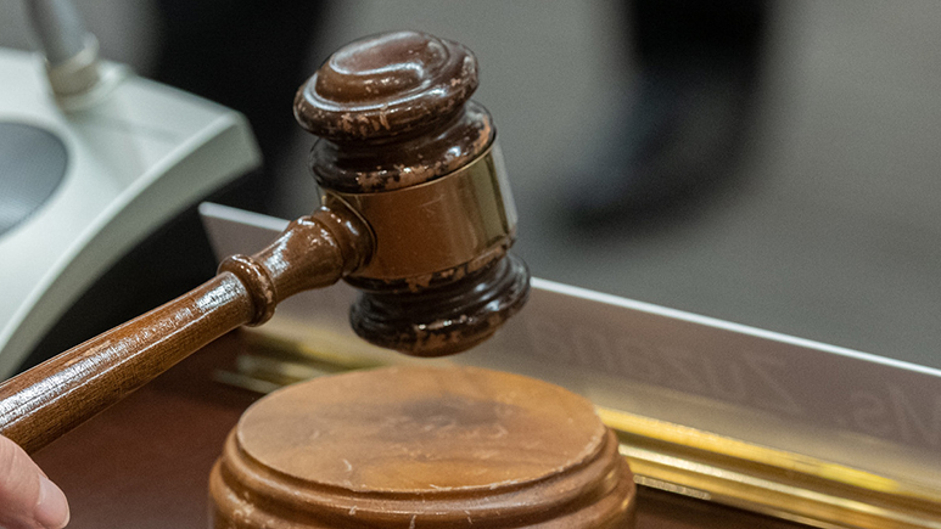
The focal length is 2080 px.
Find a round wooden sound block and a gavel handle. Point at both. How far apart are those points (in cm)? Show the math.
Round wooden sound block: pixel (423, 499), depth ≈ 52.8 cm
Gavel handle: pixel (157, 343), depth ≈ 52.0 cm
Gap in the image plane ≈ 7.8 cm
Depth gap = 52.8 - 52.0 = 0.8 cm
Straight-line distance = √(gap in the image plane² + depth gap²) = √(7.8² + 0.8²) = 7.8 cm
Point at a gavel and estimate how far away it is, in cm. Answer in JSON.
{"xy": [359, 234], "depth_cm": 55.3}
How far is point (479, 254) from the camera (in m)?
0.55
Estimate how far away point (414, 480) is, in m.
0.53
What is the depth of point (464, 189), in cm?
54.6
